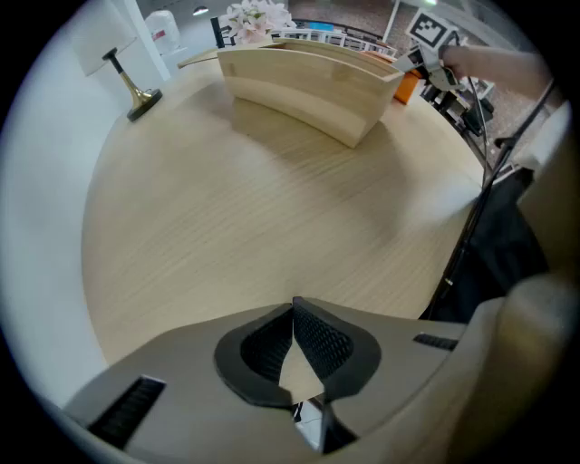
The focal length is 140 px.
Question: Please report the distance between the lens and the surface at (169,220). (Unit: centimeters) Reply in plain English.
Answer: The camera sees the surface at (169,220) at a depth of 11.7 cm.

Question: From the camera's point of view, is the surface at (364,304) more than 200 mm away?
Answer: No

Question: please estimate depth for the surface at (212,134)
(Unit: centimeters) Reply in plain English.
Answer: The camera is separated from the surface at (212,134) by 13.8 cm.

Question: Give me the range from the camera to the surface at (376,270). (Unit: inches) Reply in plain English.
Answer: The depth of the surface at (376,270) is 4.4 in.

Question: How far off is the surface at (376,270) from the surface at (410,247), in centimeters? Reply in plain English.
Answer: The real-world distance between the surface at (410,247) and the surface at (376,270) is approximately 5.0 cm.

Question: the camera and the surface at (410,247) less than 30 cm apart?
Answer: Yes

